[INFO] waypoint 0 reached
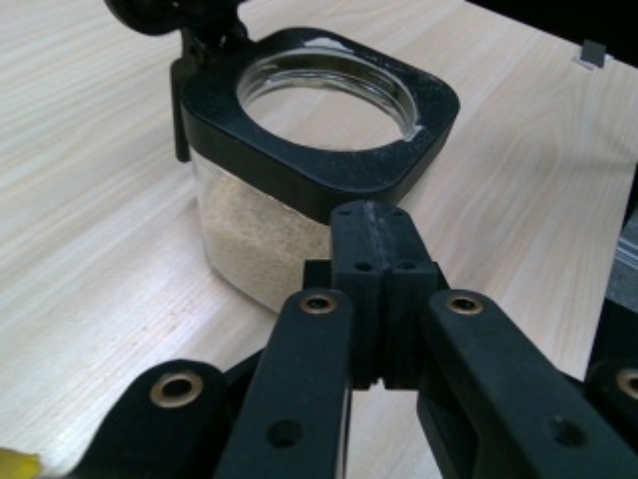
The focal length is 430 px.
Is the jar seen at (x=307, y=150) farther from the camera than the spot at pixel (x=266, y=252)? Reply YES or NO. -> NO.
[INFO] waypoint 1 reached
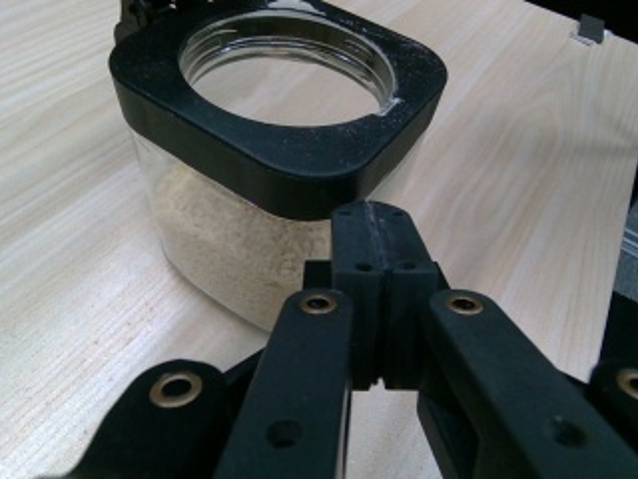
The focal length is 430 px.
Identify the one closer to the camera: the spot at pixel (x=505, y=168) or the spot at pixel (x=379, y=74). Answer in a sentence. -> Between the spot at pixel (x=505, y=168) and the spot at pixel (x=379, y=74), the one more in the foreground is the spot at pixel (x=379, y=74).
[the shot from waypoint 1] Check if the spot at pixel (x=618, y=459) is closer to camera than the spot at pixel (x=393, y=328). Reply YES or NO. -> YES.
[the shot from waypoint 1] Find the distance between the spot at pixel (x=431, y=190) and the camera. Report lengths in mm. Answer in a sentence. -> In camera coordinates, the spot at pixel (x=431, y=190) has a depth of 214 millimeters.
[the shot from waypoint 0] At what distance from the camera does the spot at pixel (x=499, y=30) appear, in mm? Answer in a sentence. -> The spot at pixel (x=499, y=30) sits 388 millimeters from the camera.
